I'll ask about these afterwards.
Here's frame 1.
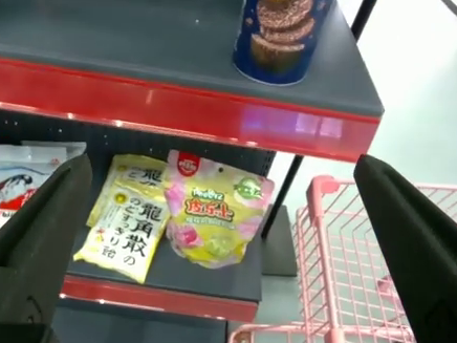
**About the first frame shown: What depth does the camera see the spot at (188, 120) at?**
293 mm

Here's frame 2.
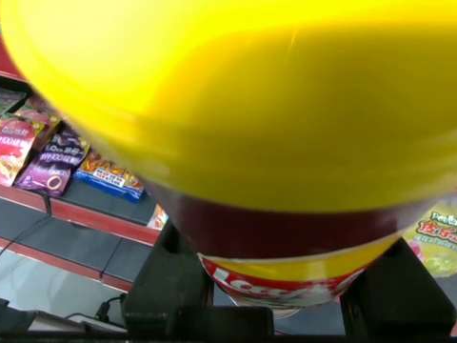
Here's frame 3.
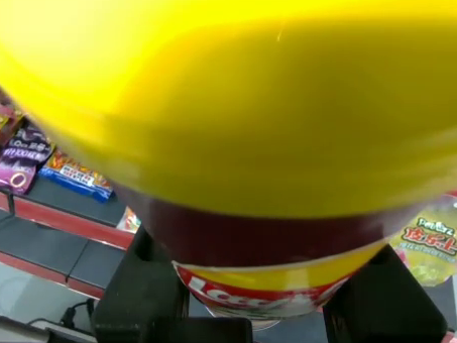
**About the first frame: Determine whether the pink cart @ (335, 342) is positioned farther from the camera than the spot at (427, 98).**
no

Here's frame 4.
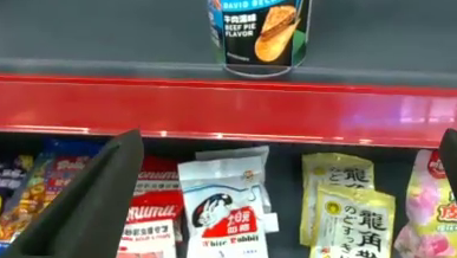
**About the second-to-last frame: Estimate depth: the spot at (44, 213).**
658 mm

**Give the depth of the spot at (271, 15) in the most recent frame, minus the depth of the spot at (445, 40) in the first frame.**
-2666 mm

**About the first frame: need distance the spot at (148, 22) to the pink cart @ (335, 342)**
392 mm

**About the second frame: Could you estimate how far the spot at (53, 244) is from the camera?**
1043 mm

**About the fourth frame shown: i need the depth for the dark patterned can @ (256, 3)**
223 mm

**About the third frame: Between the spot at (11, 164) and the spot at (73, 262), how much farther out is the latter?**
304 mm

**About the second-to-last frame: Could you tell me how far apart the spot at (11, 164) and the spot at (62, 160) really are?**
110 mm

